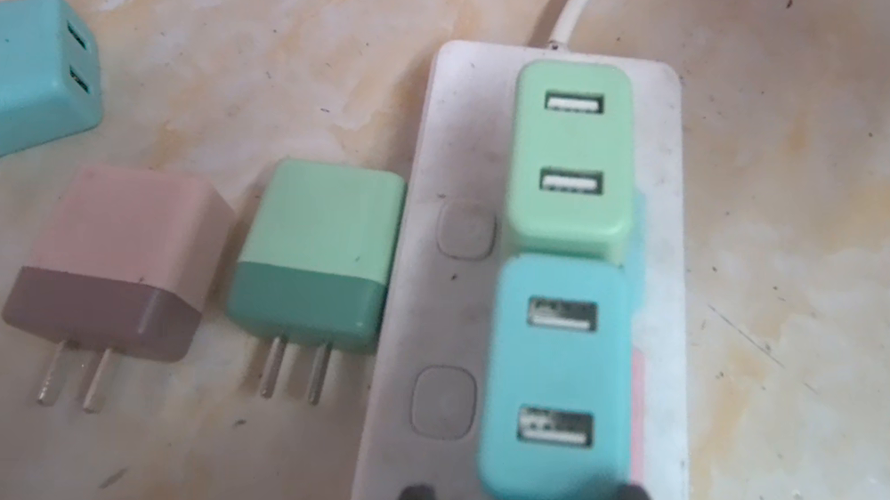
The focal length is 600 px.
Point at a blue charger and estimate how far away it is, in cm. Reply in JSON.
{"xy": [560, 359], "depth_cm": 10.5}
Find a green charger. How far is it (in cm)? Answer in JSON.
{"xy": [311, 278], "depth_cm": 15.9}
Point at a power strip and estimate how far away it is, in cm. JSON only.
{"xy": [435, 330], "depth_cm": 15.2}
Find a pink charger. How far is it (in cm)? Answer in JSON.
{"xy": [115, 278], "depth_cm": 15.7}
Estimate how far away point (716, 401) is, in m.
0.176
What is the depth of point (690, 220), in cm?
19.9
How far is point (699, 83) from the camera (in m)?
0.222
